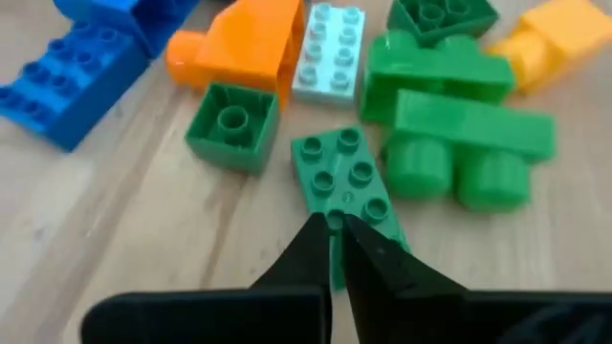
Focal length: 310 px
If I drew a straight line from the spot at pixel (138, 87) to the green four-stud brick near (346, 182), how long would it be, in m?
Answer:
About 0.125 metres
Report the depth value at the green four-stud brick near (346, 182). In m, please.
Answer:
About 0.126 metres
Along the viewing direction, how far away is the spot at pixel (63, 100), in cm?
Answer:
About 13.9 centimetres
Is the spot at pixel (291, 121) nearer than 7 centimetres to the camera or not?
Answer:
Nope
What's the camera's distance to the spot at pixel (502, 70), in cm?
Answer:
About 13.4 centimetres
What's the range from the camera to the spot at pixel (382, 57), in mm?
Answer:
About 138 millimetres
